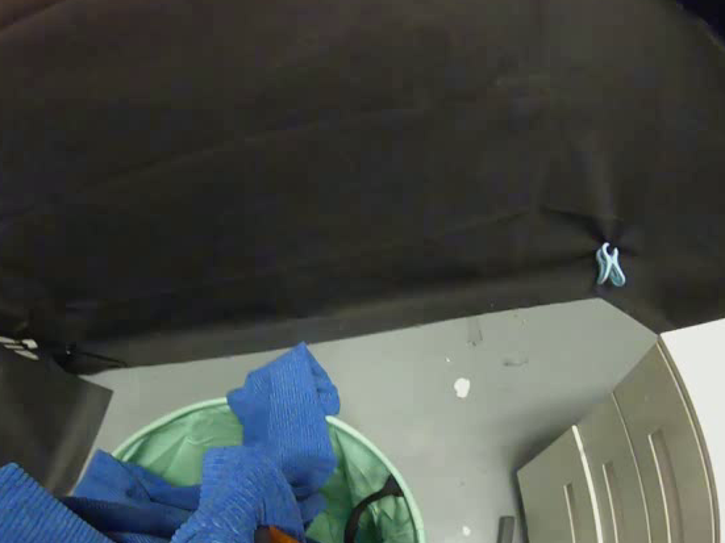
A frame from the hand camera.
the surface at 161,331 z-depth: 90.9 cm
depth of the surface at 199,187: 65.8 cm
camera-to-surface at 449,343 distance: 103.0 cm
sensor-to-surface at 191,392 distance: 100.2 cm
